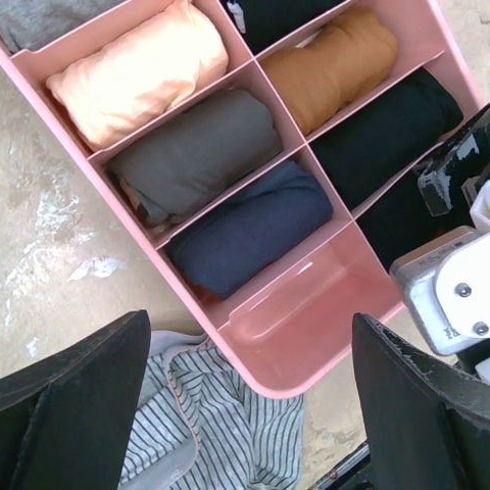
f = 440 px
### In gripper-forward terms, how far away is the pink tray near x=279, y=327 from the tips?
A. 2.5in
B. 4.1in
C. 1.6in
B.

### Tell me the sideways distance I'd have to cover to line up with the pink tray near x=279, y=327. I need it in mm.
right 14mm

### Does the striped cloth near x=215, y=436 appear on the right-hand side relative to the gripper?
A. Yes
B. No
B.

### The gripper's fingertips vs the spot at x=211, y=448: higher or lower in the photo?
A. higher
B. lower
A.

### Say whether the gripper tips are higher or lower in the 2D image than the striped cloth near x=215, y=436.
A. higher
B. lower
A.

